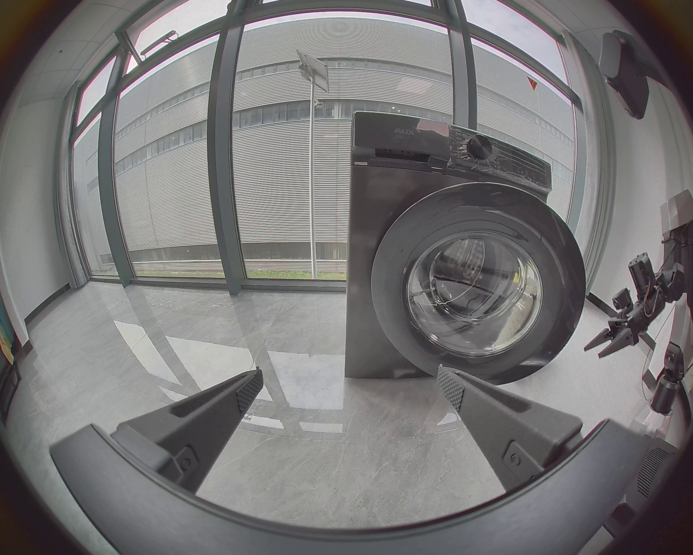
[request] Which lies at a shorter distance from the camera: the spot at pixel (248, 228) or the spot at pixel (357, 442)?
[reply] spot at pixel (357, 442)
[request] Work out how far the spot at pixel (485, 146) is from the camera's viewpoint. Measure in mm.
[reply] 314
[request] Please determine how far apart the spot at pixel (398, 236) and the spot at pixel (248, 228) are. Measure in mm.
[reply] 1129
[request] What is the depth value of the spot at pixel (301, 222) in mm?
[reply] 1172
